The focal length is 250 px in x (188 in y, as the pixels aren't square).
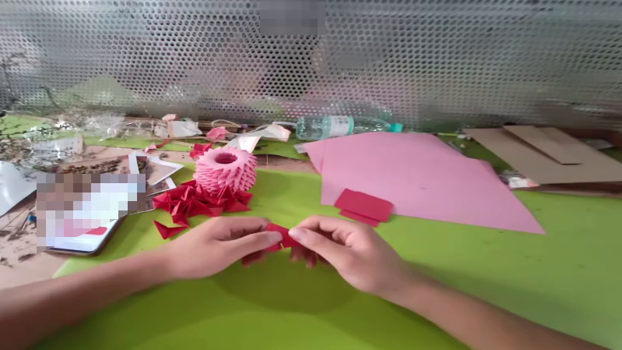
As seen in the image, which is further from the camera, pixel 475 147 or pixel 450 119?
pixel 450 119

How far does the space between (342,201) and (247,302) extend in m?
0.237

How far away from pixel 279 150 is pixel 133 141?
30.8 centimetres

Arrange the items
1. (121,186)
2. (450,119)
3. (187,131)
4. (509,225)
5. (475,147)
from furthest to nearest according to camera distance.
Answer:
1. (450,119)
2. (475,147)
3. (187,131)
4. (509,225)
5. (121,186)

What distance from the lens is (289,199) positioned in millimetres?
381

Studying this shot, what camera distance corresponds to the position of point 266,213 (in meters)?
0.346

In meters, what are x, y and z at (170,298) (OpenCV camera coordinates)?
(-0.132, 0.159, 0.199)

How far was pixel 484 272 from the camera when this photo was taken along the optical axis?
1.099 feet

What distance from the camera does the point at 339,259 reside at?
0.223 m

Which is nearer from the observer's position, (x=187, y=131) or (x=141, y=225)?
(x=141, y=225)

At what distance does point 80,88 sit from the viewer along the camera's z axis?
707 mm

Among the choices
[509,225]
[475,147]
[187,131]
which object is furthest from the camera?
[475,147]

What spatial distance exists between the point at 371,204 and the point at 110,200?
37.9cm

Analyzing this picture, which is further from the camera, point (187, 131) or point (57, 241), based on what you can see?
point (187, 131)

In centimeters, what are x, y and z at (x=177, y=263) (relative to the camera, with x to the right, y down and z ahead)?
(-11.0, 9.9, 18.1)

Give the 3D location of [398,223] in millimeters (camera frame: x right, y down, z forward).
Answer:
(118, 91, 382)

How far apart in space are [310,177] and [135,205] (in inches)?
11.18

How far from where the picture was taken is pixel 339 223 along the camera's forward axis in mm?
254

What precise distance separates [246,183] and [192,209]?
0.328 ft

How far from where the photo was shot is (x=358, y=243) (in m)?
0.236

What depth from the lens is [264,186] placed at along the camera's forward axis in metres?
0.397

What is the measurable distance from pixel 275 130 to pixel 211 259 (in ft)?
1.417

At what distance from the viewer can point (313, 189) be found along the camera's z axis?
411 millimetres
